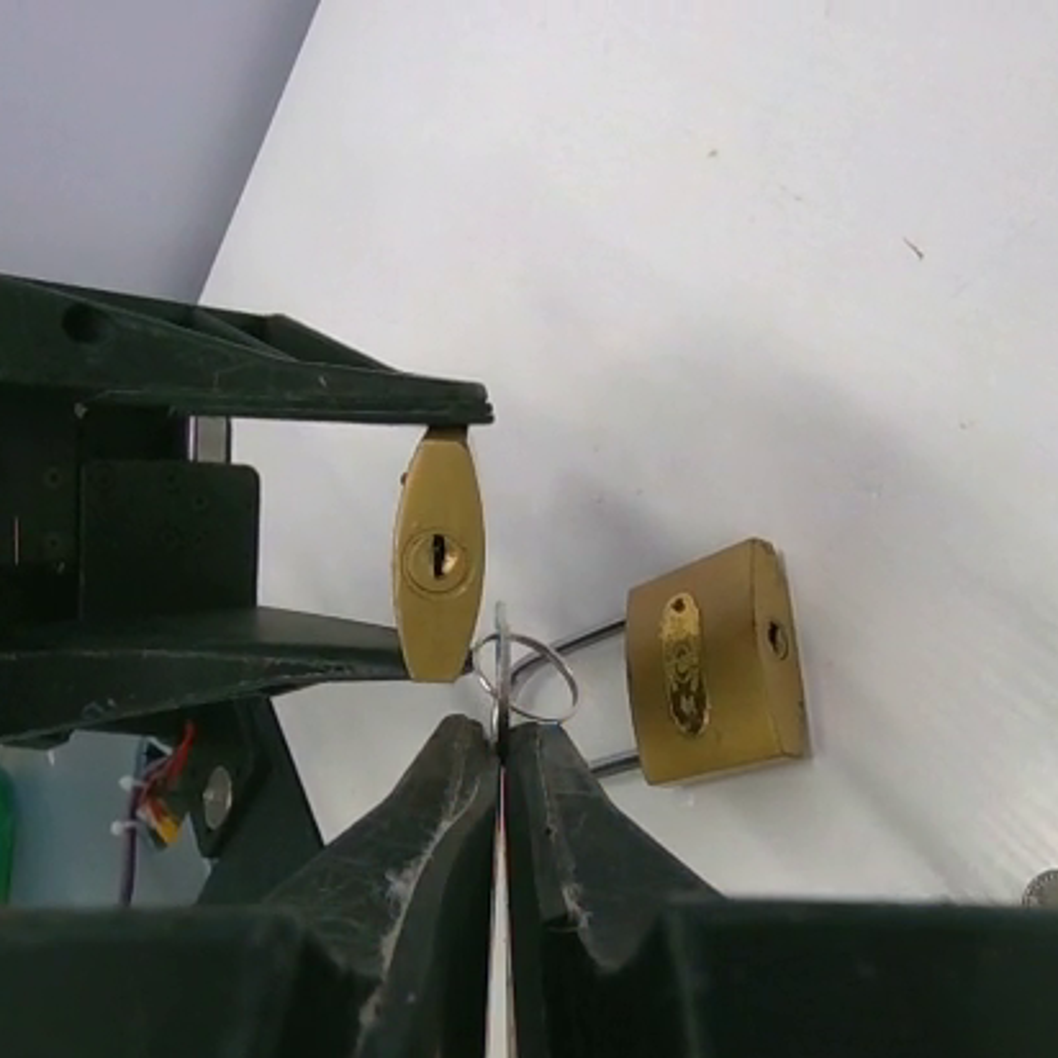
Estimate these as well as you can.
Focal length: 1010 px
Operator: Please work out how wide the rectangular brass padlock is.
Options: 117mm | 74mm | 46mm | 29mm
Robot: 46mm
